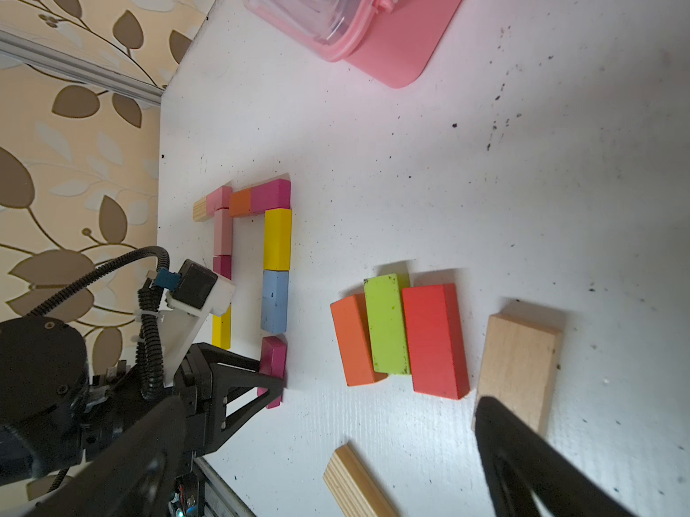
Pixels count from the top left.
Projected onto the approach axis, the distance from the fingertips to the yellow block at x=278, y=240 comes to 21.1 cm.
Moving straight along its axis, the tool tip reaches the level of the blue block at x=274, y=300 after 18.5 cm.
Relative to the jaws, the side-to-side position of the yellow block at x=278, y=240 is 5.0 cm to the left.
In the left-right direction, the orange-and-magenta bar at x=261, y=199 is displaced from the claw by 7.3 cm to the left.
In camera coordinates, the orange-and-magenta bar at x=261, y=199 has a depth of 32.6 cm.
